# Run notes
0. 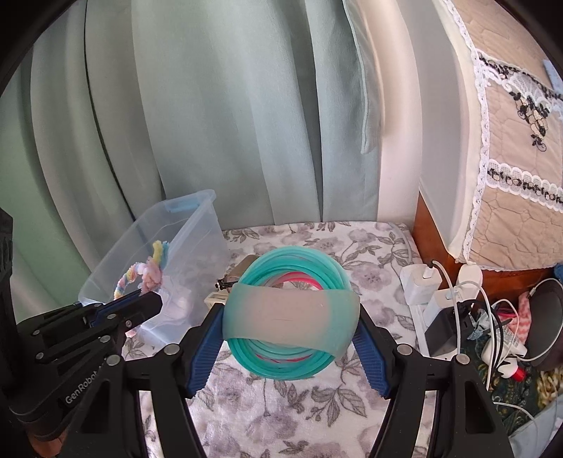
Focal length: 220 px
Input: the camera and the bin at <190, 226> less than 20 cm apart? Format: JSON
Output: {"result": false}
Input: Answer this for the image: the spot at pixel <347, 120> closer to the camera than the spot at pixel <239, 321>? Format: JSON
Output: {"result": false}
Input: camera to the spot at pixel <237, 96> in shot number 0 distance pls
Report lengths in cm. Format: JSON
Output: {"result_cm": 30.9}
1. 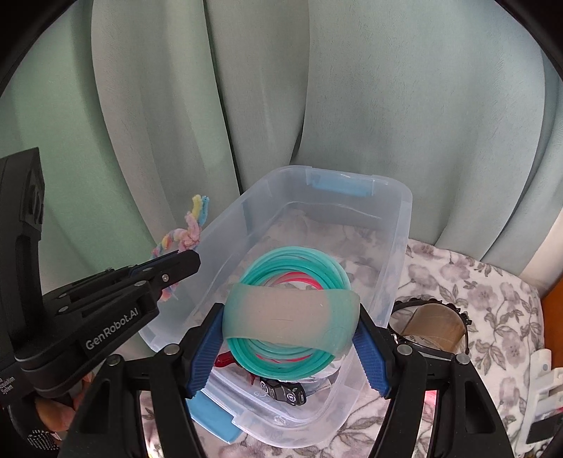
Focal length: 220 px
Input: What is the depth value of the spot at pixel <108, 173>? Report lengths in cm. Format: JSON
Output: {"result_cm": 20.3}
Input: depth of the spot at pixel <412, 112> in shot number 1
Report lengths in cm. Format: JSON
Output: {"result_cm": 19.7}
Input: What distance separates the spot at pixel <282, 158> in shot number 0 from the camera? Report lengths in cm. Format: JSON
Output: {"result_cm": 37.3}
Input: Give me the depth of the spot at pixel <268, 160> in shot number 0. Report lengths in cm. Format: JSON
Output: {"result_cm": 37.8}
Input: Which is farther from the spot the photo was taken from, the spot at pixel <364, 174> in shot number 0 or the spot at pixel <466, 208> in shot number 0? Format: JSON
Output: {"result": "spot at pixel <364, 174> in shot number 0"}
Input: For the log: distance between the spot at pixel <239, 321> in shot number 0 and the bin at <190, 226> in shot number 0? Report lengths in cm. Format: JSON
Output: {"result_cm": 25.7}
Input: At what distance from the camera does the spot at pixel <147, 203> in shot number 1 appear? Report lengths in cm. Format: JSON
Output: {"result_cm": 25.3}
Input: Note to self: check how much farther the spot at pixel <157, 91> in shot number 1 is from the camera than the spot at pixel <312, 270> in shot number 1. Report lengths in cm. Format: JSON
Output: {"result_cm": 7.9}
